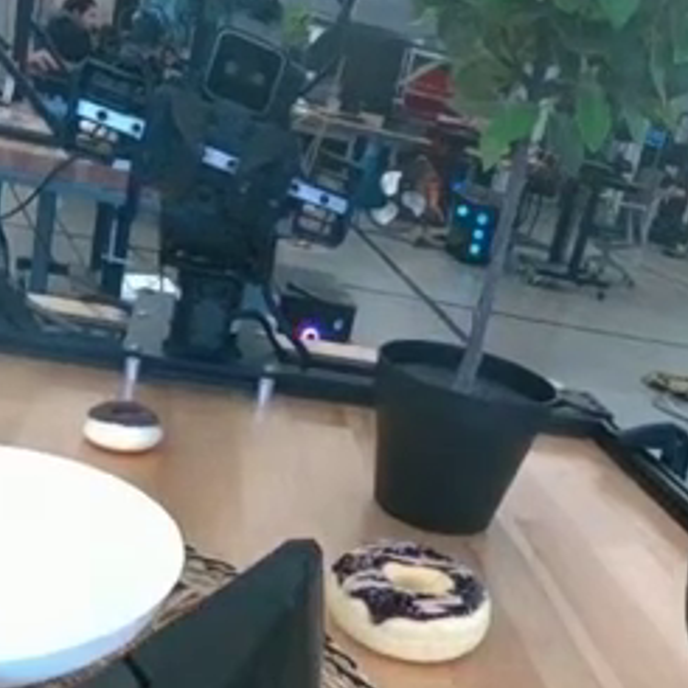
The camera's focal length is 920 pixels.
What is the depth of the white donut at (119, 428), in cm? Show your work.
True span ≈ 4.8 cm
Edge pixels: (85, 428), (161, 428)
Apparent span = 161 - 85 = 76 px
Depth = focal length × true span / apparent span = 920 × 4.8 / 76 = 58.1 cm
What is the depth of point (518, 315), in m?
4.526
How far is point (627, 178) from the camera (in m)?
4.636
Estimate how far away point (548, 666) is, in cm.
47.0
